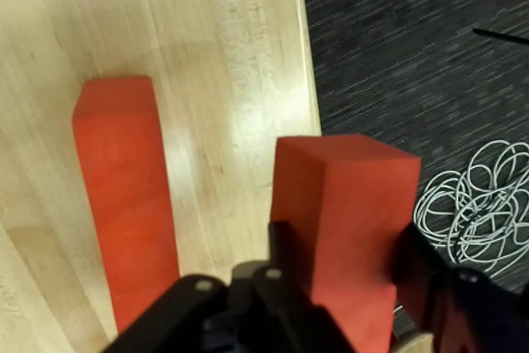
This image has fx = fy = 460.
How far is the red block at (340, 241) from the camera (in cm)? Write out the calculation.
Real span ≈ 4.4 cm
Opposite edges: (270, 230), (395, 251)
Span in pixels = sqrt((395 - 270)^2 + (251 - 230)^2) = 127 px
Depth = focal length * real span / span in pixels = 460 * 4.4 / 127 = 15.9 cm
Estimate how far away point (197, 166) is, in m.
0.29
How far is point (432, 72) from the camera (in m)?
1.41
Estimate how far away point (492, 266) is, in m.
1.87
